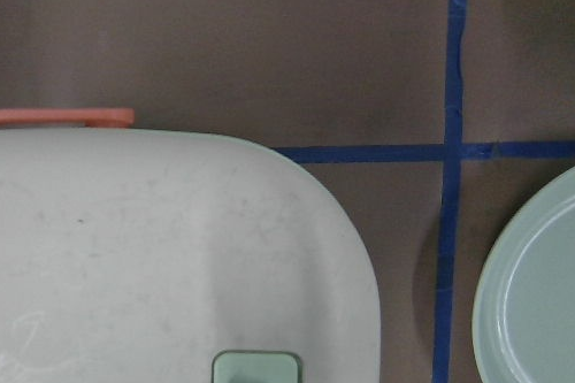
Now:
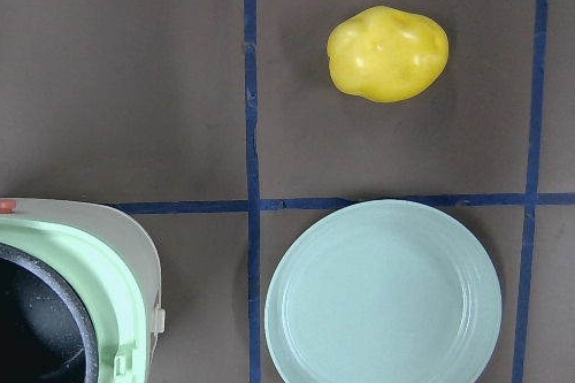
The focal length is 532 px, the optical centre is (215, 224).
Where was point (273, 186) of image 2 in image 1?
[483, 124]
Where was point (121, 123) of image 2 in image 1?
[263, 31]
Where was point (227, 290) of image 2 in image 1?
[405, 275]
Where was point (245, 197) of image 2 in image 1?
[440, 139]
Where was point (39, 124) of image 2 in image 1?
[146, 34]
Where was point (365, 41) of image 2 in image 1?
out of view
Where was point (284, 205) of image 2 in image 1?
[499, 151]
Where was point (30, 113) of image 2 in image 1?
[133, 17]
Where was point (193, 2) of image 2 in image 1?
out of view
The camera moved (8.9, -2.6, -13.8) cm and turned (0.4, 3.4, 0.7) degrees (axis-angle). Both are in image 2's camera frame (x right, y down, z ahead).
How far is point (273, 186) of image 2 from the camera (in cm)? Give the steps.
In image 1: (483, 124)
Lens distortion: small
Without the rotation = (483, 124) rotated by (-0.4, -3.4, -0.7) degrees = (443, 128)
Shift in x = 443 − 273 = 170 px
Pixels from centre = 443 − 215 = 228 px
Depth = (focal length × move right − pixels from centre × move ahead) / shift = (532 × 8.9 − 228 × (-13.8)) / 170 = (4734.8 − (-3146.4)) / 170 = 7881.2 / 170 = 46.4 cm
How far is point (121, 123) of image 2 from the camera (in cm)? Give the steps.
In image 1: (263, 31)
Lens distortion: small
Without the rotation = (263, 31) rotated by (-0.4, -3.4, -0.7) degrees = (229, 35)
Shift in x = 229 − 121 = 108 px
Pixels from centre = 229 − 215 = 14 px
Depth = (focal length × move right − pixels from centre × move ahead) / shift = (532 × 8.9 − 14 × (-13.8)) / 108 = (4734.8 − (-193.2)) / 108 = 4928 / 108 = 45.6 cm
